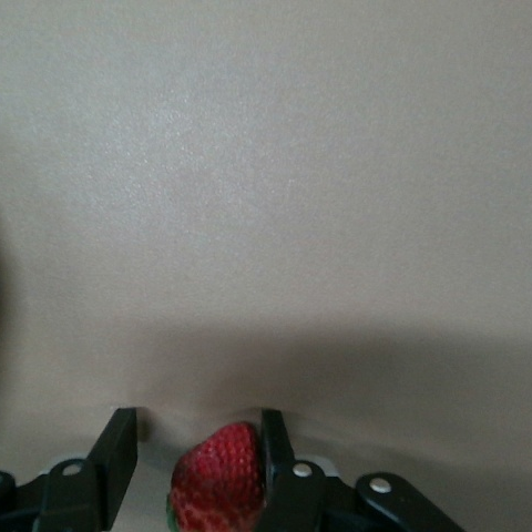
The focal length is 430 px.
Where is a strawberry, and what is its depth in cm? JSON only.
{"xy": [215, 495], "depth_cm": 12.8}
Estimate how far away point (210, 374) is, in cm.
15.3
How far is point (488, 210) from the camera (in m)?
0.14
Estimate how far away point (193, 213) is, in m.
0.15
